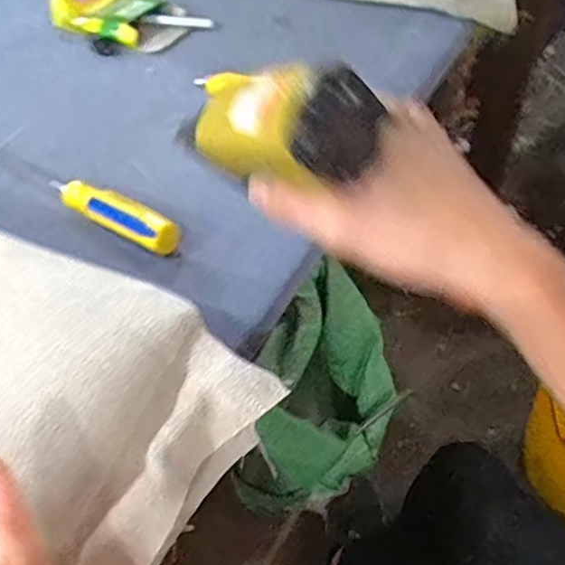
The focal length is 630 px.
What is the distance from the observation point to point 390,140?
0.28 meters

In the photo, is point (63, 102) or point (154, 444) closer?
point (154, 444)

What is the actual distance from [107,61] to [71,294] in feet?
1.39

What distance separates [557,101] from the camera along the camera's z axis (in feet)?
6.88

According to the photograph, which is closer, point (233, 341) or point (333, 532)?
point (233, 341)

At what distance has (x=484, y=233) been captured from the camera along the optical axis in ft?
0.96

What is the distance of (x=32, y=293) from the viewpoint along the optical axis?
14.67 inches

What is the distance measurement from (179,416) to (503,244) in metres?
0.20

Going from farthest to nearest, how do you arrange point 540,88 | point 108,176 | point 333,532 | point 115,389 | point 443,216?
1. point 540,88
2. point 333,532
3. point 108,176
4. point 115,389
5. point 443,216

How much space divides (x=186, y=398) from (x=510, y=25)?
64.4cm

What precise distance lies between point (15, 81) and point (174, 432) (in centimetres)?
49.1

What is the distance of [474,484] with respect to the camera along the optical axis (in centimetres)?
89.7

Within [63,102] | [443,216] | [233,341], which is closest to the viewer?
[443,216]

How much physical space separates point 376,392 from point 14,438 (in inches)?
18.37

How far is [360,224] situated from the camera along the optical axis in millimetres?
304

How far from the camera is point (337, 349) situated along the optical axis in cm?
70.0

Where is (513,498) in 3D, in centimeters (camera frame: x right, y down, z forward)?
(32.5, 30.5, 86.7)

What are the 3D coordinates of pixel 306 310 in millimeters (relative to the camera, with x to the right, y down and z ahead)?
(22, 26, 567)

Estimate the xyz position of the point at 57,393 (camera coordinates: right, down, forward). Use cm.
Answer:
(-12.0, 5.9, 33.1)

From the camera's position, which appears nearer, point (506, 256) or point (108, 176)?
point (506, 256)

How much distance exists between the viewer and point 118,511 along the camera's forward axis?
32.4cm

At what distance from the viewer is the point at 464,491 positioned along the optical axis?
0.90m

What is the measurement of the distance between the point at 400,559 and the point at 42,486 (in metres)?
0.76
